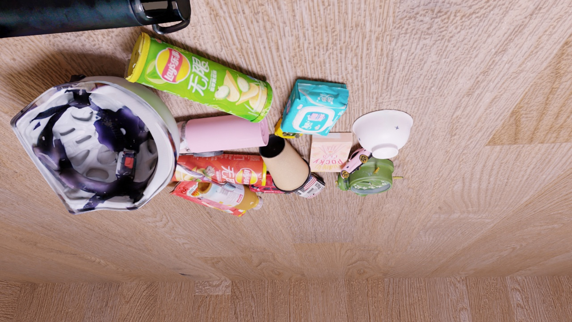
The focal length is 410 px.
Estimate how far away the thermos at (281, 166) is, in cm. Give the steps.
Edge pixels: (268, 136), (306, 180)
Real size across the view ≈ 12.6 cm
Size in pixels = √((306 − 268)² + (180 − 136)²) = 58 px
Distance = focal length × real size ÷ size in pixels = 410 × 12.6 ÷ 58 = 89.1 cm
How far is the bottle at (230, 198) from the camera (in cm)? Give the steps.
Edge pixels: (197, 186), (262, 202)
Real size across the view ≈ 16.9 cm
Size in pixels = √((262 − 197)² + (202 − 186)²) = 67 px
Distance = focal length × real size ÷ size in pixels = 410 × 16.9 ÷ 67 = 103.4 cm
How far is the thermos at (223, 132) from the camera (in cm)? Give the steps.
Edge pixels: (180, 137), (268, 128)
Real size across the view ≈ 16.7 cm
Size in pixels = √((268 − 180)² + (137 − 128)²) = 88 px
Distance = focal length × real size ÷ size in pixels = 410 × 16.7 ÷ 88 = 77.8 cm
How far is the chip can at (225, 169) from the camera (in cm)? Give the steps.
Edge pixels: (176, 166), (266, 170)
Real size across the view ≈ 20.5 cm
Size in pixels = √((266 − 176)² + (170 − 166)²) = 90 px
Distance = focal length × real size ÷ size in pixels = 410 × 20.5 ÷ 90 = 93.4 cm
